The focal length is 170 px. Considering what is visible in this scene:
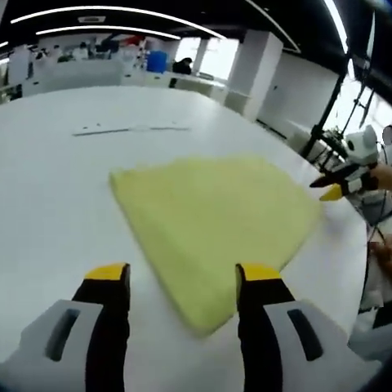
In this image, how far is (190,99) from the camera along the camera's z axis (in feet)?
2.499

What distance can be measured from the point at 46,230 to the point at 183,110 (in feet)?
1.864

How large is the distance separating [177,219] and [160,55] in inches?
102.55

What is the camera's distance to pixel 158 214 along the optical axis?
0.634ft

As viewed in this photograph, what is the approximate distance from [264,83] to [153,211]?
4741 mm

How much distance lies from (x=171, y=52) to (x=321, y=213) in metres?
6.882

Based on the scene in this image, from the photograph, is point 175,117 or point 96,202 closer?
point 96,202

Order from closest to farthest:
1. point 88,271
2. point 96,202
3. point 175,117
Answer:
1. point 88,271
2. point 96,202
3. point 175,117

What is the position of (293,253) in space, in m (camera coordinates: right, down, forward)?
(0.140, 0.082, 0.210)

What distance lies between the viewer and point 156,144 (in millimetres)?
319

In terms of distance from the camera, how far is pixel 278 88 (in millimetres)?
3775

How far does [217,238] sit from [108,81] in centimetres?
96.8

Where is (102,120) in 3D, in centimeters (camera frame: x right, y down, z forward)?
(-22.1, -18.2, 34.4)

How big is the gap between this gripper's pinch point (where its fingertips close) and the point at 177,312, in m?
0.051

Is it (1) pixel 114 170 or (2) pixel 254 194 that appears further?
(2) pixel 254 194

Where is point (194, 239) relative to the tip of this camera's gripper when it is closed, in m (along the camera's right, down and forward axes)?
(0.011, -0.001, 0.058)

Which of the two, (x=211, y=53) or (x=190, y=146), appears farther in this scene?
(x=211, y=53)

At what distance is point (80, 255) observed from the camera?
0.423ft

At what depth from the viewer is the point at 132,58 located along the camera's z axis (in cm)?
154.8

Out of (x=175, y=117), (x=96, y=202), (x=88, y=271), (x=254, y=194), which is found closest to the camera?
(x=88, y=271)

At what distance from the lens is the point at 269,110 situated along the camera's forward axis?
4.215 meters

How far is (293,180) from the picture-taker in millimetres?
390

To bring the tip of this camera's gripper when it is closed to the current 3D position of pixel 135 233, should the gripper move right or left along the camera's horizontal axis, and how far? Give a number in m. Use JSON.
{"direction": "left", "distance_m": 0.049}

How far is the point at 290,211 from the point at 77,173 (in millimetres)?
353

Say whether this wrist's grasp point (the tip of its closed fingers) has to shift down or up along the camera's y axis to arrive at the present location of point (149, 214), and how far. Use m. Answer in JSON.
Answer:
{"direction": "up", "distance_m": 0.026}

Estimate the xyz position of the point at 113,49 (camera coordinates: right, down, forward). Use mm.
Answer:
(-2473, -4643, 3527)

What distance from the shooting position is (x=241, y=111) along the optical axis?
372.5 centimetres
